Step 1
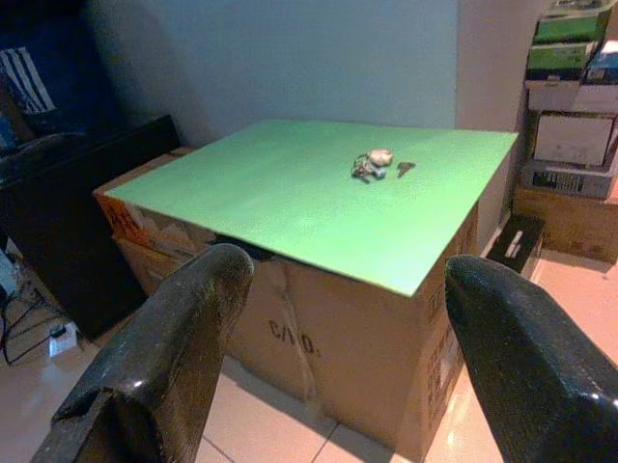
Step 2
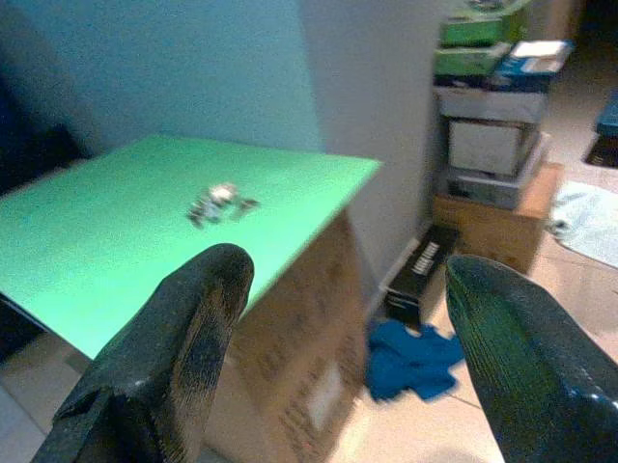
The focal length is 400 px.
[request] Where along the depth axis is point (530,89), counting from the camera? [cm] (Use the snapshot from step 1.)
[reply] Estimated at 104.9 cm.
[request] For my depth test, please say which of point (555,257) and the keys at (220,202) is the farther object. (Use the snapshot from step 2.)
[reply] The more distant is point (555,257).
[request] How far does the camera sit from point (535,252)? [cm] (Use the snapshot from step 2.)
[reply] 102.9 cm.
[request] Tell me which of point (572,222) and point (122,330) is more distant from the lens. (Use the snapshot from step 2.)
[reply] It's point (572,222).
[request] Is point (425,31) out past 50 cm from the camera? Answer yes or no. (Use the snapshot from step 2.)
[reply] yes
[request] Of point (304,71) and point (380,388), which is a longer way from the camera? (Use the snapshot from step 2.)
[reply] Point (380,388) lies farther out.
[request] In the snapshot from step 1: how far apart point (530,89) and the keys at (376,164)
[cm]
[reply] Roughly 69.9 cm in a straight line.
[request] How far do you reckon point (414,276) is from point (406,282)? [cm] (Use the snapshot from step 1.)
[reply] That's roughly 1.4 cm.
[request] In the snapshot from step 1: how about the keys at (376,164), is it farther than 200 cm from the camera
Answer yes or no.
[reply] no
